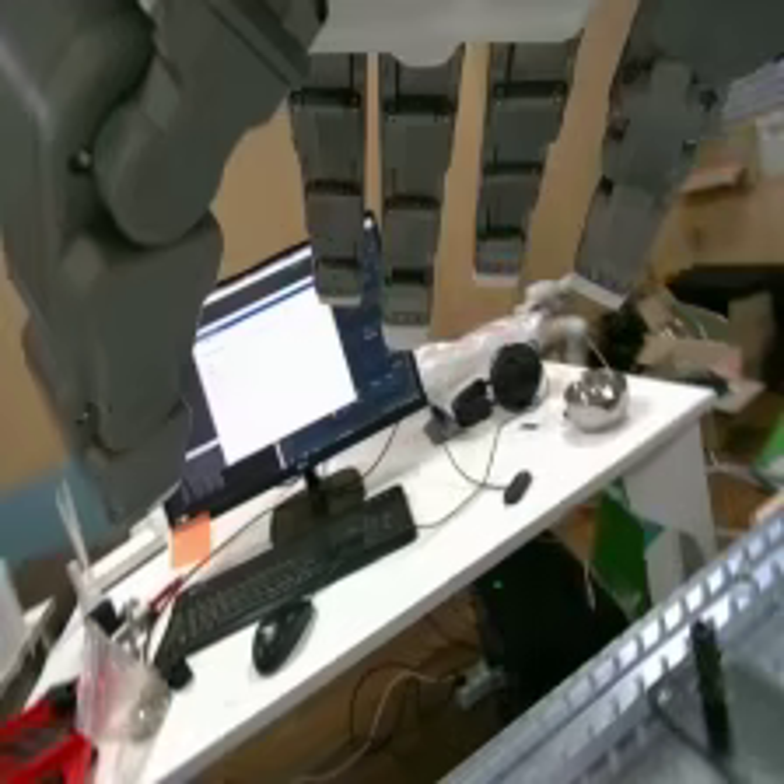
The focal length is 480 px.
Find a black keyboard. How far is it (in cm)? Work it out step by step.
Location: (250, 593)
Edges: (166, 634), (407, 513)
Size in pixels = √((407 − 166)² + (634 − 513)²) = 270 px
Actual size ≈ 43.7 cm
Depth = focal length × actual size / size in pixels = 480 × 43.7 / 270 = 77.7 cm
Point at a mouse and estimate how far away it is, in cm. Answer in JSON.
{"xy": [274, 638], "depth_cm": 66.5}
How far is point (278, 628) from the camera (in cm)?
67.5
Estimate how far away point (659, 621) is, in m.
0.404
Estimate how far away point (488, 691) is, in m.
1.458
